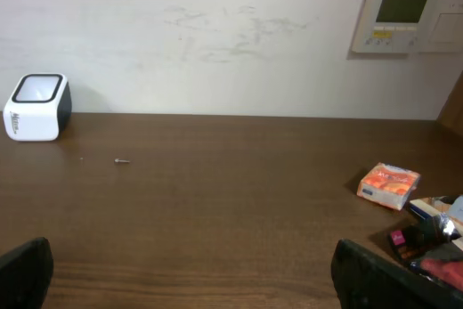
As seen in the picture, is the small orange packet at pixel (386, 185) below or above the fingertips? Above
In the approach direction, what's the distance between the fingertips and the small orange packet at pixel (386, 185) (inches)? 9.8 inches
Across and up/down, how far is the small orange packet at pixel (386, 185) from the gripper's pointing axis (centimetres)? Right 25.4 centimetres; down 12.8 centimetres
